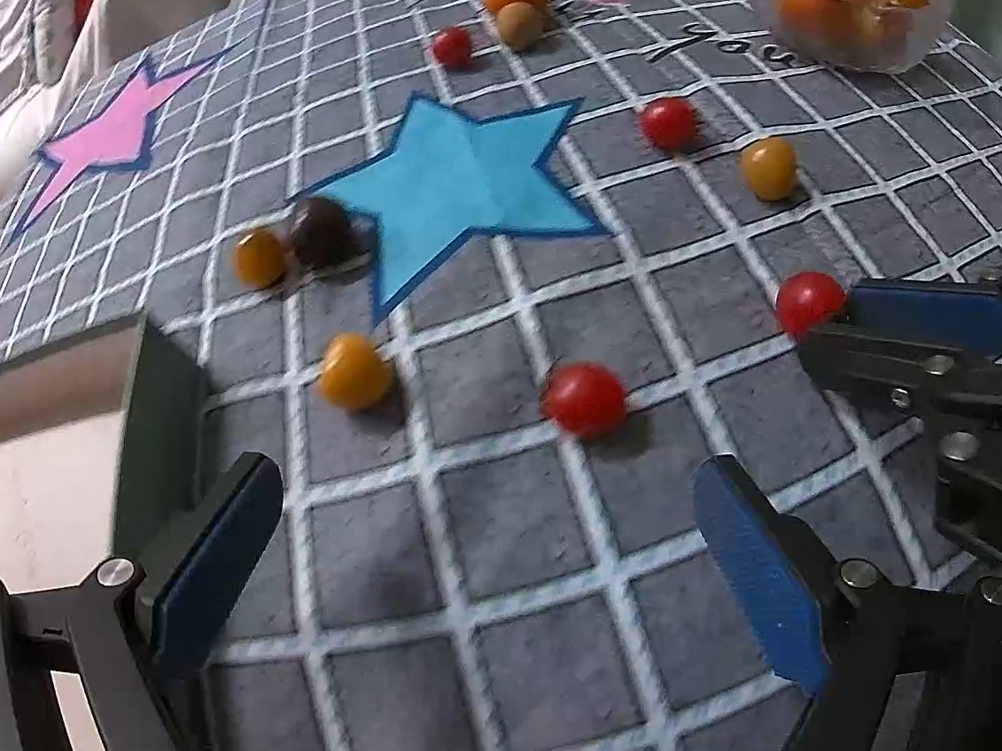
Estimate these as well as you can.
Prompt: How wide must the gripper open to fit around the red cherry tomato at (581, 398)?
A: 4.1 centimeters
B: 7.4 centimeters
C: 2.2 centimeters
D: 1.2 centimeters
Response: C: 2.2 centimeters

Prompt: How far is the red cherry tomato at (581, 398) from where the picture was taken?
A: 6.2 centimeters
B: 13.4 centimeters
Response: B: 13.4 centimeters

